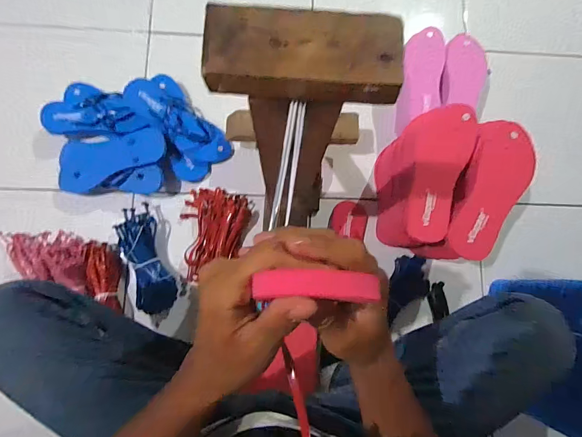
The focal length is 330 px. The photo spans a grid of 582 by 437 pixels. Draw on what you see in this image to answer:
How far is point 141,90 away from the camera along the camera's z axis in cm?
70.3

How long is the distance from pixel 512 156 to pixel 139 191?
0.712 metres

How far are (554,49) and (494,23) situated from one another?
0.183m

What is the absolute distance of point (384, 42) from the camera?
0.221 m

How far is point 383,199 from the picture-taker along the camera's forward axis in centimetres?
71.6

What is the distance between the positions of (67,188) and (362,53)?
2.345 feet

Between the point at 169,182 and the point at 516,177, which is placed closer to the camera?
the point at 516,177

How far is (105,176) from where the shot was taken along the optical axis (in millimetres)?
685

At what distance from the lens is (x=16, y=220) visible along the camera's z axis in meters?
0.748

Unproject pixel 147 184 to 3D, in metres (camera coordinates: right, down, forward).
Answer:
(-0.304, -0.071, 0.708)

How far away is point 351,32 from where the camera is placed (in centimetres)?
22.2

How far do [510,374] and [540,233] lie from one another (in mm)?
630

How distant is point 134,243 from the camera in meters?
0.675

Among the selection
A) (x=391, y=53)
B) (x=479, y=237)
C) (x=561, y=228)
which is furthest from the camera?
(x=561, y=228)

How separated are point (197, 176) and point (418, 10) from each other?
0.805 metres

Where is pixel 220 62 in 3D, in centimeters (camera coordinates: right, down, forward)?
(-4.5, -9.9, 21.2)

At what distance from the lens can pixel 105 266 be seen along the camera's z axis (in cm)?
67.5

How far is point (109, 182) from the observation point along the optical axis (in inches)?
27.09

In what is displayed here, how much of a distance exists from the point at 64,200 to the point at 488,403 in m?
0.907

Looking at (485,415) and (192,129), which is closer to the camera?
(485,415)

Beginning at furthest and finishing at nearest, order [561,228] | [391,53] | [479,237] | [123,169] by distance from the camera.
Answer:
[561,228] → [123,169] → [479,237] → [391,53]

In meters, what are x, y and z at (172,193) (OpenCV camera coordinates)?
(-0.263, -0.057, 0.741)

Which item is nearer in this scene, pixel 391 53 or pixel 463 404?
pixel 391 53
